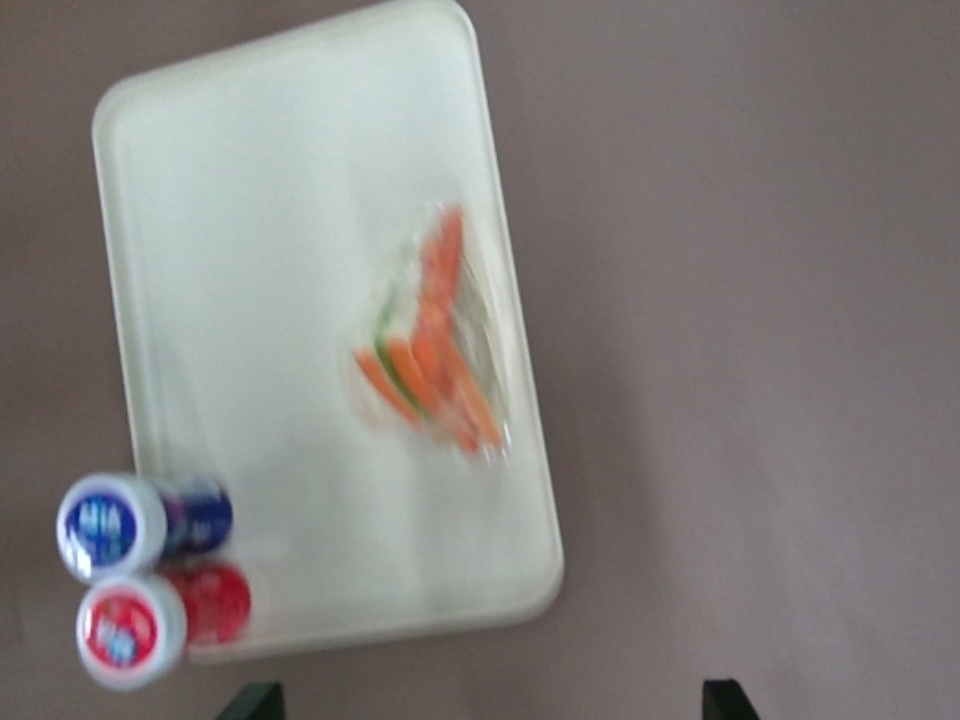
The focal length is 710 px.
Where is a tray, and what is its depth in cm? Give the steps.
Pixel: (263, 222)
Opposite edges: (270, 38), (371, 638)
Size in pixels = √((371 − 270)² + (638 − 38)²) = 608 px
True size ≈ 39.2 cm
Depth = focal length × true size / size in pixels = 710 × 39.2 / 608 = 45.8 cm
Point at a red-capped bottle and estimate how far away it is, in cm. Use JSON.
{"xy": [133, 634], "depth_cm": 37.3}
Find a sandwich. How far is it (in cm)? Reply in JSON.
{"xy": [431, 340], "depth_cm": 34.2}
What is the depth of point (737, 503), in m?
0.403
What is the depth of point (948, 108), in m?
0.391
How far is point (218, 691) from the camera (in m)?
0.453
